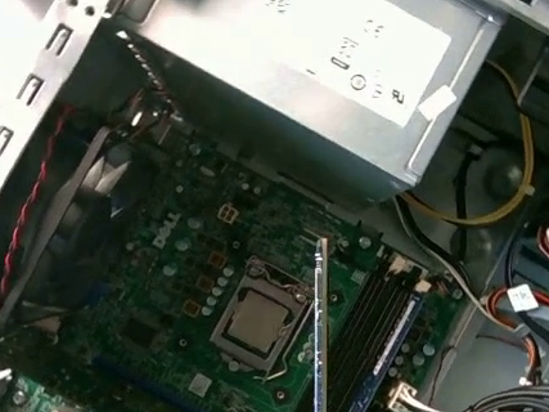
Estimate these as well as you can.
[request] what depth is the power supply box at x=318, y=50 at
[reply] 21.4 cm
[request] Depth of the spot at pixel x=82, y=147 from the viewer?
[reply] 21.2 cm
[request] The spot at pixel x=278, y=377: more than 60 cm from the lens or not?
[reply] No
